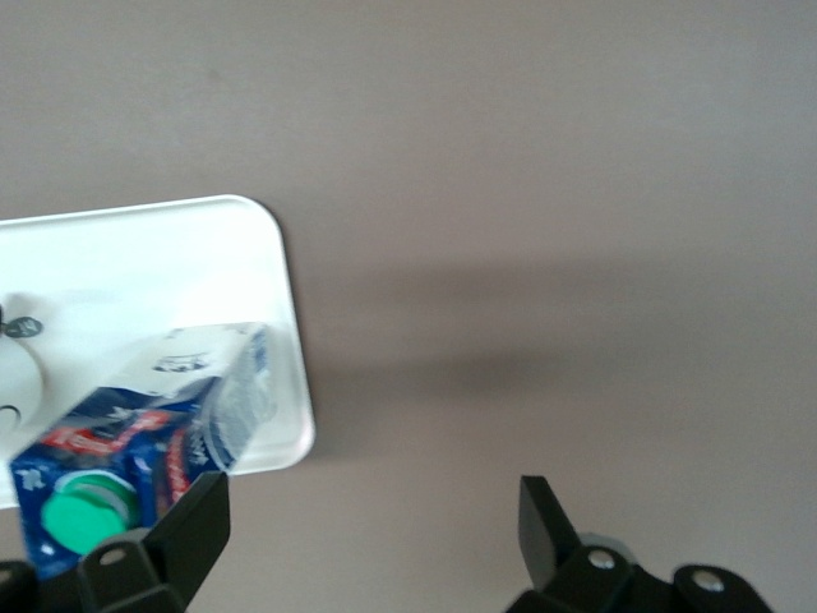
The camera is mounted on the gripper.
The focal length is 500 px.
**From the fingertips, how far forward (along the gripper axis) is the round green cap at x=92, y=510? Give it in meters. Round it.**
Approximately 0.03 m

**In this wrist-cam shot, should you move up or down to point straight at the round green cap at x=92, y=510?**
Down

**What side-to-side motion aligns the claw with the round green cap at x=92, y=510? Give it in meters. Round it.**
Left by 0.11 m

